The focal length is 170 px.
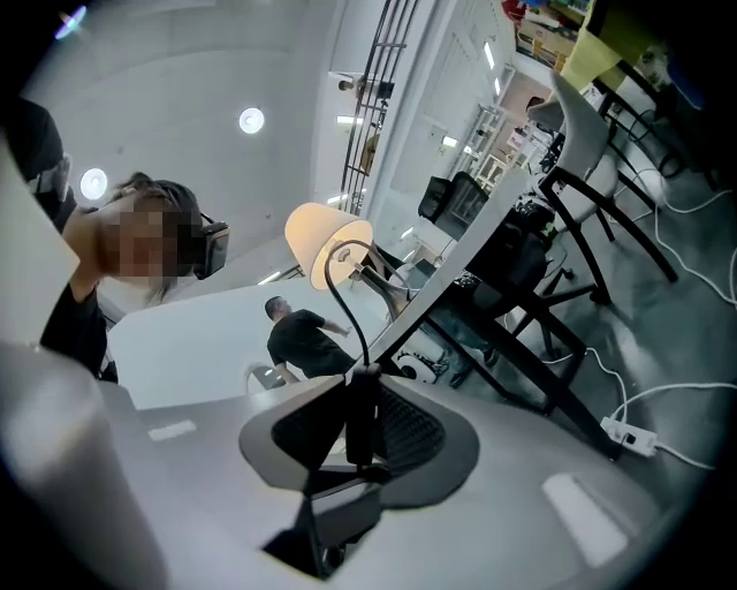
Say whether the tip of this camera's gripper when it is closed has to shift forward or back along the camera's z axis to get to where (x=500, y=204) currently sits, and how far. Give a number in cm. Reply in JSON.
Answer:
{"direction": "back", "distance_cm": 1.9}

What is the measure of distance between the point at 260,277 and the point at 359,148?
5319mm

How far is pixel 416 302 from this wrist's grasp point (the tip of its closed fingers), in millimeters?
84

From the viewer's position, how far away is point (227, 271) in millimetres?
4815

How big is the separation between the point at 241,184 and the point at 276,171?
41.10 inches

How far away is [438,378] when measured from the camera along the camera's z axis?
1566mm

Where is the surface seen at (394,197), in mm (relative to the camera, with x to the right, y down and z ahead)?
(577, -1852, 3133)

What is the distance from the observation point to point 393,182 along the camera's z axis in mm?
2962

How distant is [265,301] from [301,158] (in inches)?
158.63

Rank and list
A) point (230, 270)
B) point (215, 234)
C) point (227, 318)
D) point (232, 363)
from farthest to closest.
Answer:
point (230, 270) > point (227, 318) > point (232, 363) > point (215, 234)

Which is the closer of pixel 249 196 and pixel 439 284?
pixel 439 284

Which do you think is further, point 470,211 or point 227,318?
point 227,318

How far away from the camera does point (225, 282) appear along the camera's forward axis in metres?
4.996

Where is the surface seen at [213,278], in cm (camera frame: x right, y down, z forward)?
(-488.6, -46.3, 460.0)

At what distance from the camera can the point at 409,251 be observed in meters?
5.626

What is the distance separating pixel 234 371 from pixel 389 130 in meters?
4.116

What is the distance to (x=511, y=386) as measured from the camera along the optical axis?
71.3 cm

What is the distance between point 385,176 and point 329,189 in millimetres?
2889

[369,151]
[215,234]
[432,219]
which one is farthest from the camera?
[369,151]

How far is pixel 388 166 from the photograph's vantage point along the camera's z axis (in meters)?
2.744

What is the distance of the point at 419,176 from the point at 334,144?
2.674 metres

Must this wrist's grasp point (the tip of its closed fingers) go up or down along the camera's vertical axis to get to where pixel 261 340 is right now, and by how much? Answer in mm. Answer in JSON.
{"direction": "down", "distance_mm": 557}

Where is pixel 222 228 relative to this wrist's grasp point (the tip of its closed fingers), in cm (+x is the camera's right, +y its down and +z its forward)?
(-23.5, -16.2, 13.3)

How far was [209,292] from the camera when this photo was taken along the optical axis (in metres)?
4.730

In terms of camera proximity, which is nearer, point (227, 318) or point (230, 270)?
point (227, 318)

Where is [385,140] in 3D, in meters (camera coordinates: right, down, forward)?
(0.346, -2.589, 2.394)

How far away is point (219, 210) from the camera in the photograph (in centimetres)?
358.3
